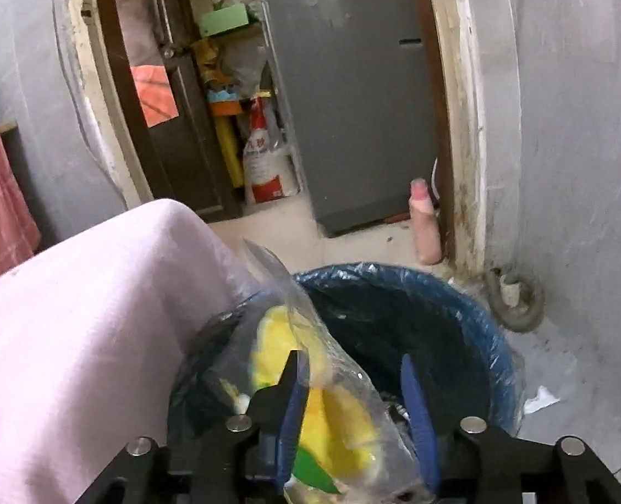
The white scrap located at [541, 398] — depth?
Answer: 19.1 in.
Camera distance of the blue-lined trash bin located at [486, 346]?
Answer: 8.6 in.
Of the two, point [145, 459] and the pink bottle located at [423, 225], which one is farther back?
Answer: The pink bottle located at [423, 225].
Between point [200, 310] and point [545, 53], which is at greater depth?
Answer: Point [545, 53].
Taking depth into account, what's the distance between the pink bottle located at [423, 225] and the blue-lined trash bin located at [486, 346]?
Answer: 26.4 in.
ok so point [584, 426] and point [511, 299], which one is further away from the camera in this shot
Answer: Point [511, 299].
